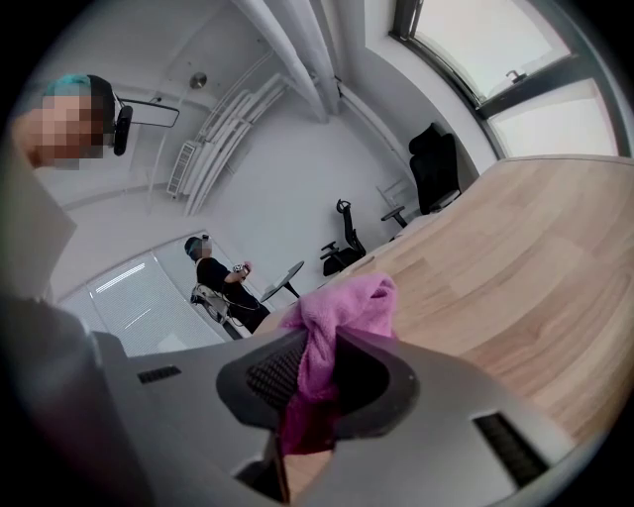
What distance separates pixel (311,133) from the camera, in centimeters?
170.0 centimeters.

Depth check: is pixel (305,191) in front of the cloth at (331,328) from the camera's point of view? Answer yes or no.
No.

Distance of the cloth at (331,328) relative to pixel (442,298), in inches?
8.0 inches.

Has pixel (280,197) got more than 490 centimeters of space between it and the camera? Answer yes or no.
No.

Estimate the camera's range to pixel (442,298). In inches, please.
7.3 inches.

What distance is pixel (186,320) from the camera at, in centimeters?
150.5 centimeters.

